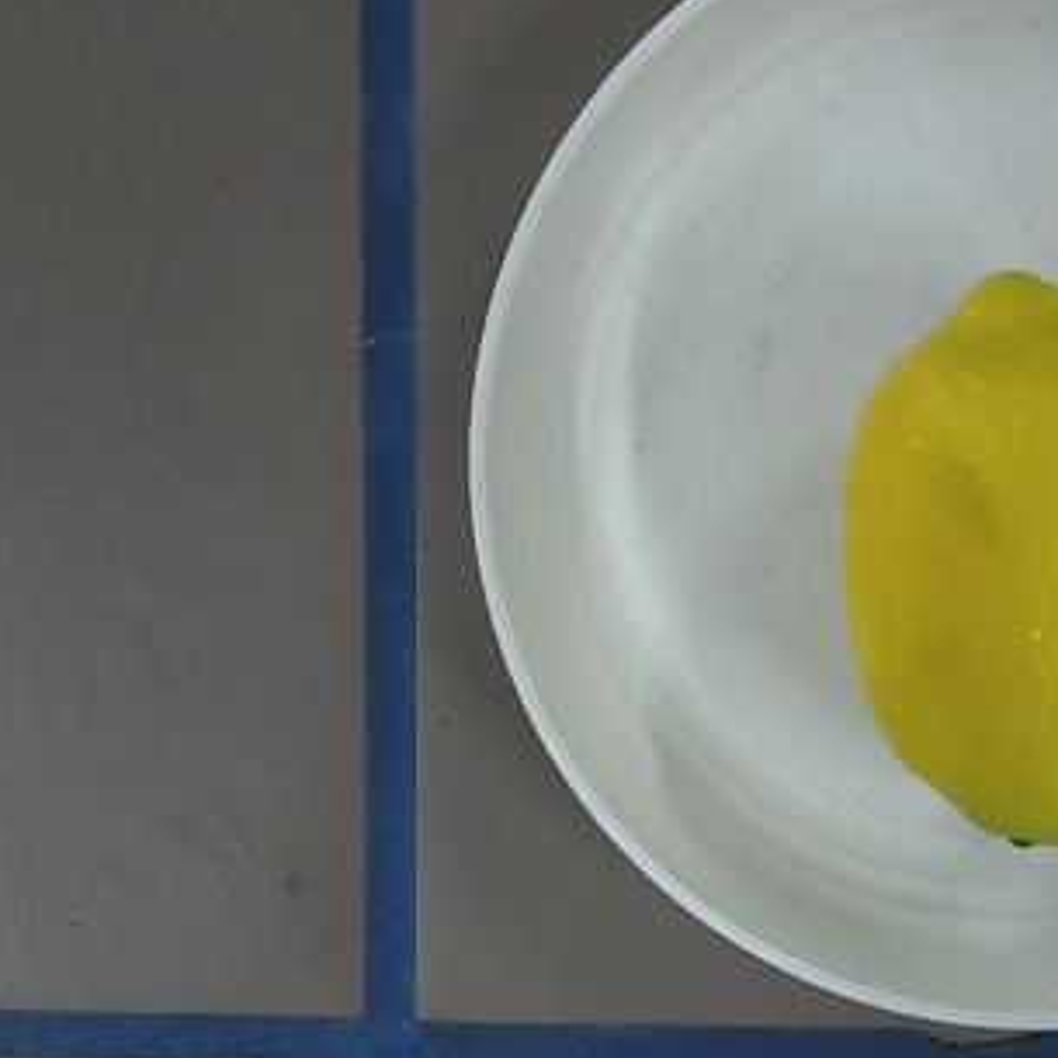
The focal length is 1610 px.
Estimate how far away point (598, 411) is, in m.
0.29
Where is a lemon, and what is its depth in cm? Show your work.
Pixel: (1042, 480)
Edges: (1044, 282), (1044, 841)
Apparent size = 841 − 282 = 559 px
Physical size ≈ 8.9 cm
Distance from the camera = focal length × physical size ÷ apparent size = 1610 × 8.9 ÷ 559 = 25.6 cm
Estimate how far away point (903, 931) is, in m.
0.30
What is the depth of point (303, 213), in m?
0.30
